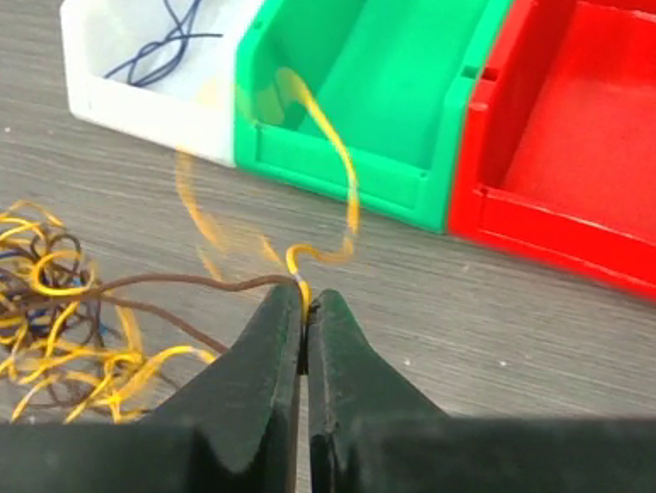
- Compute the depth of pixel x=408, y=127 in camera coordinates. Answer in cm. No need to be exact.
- Approximately 41cm
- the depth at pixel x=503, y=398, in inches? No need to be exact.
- Approximately 14in
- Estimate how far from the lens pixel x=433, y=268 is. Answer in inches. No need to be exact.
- Approximately 15in
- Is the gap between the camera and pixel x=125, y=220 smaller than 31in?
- Yes
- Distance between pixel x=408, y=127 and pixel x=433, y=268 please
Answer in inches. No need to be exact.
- Approximately 3in
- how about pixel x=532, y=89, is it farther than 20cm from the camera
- Yes
